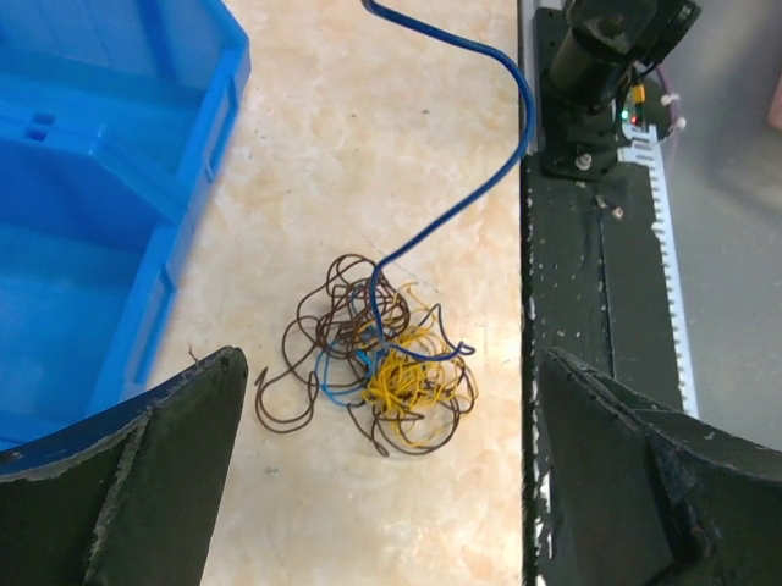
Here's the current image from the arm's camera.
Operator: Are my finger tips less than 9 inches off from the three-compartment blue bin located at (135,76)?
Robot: No
